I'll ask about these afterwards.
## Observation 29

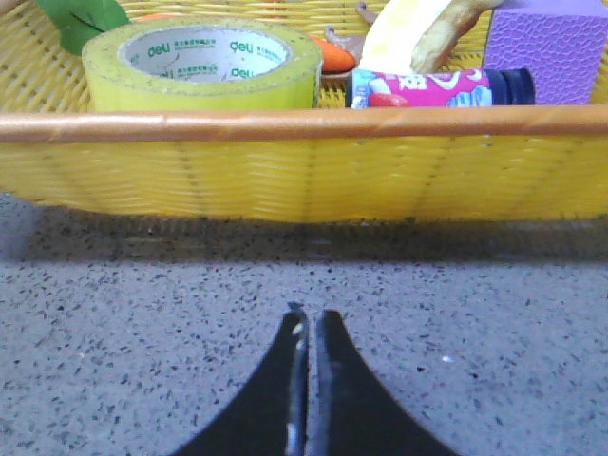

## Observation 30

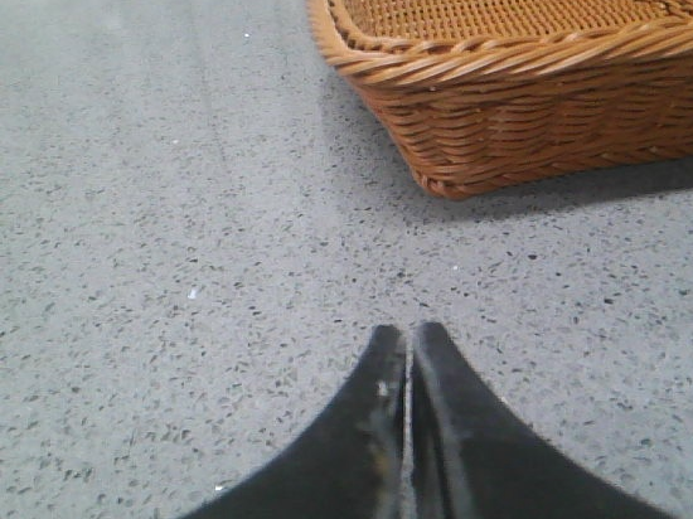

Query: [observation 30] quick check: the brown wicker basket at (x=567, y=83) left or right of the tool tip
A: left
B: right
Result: B: right
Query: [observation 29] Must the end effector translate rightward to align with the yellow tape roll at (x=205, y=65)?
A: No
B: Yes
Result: A: No
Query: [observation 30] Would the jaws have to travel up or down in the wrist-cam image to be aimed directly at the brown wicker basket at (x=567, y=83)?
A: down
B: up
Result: B: up
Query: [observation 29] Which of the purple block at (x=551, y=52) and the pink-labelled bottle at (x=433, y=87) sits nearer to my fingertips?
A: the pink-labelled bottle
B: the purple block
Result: A: the pink-labelled bottle
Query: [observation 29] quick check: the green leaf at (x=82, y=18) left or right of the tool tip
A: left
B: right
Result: A: left
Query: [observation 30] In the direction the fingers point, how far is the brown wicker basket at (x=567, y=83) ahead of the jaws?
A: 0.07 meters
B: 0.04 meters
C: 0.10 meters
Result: C: 0.10 meters
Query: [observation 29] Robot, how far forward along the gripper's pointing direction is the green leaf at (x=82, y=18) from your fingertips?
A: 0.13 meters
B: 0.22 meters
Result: B: 0.22 meters
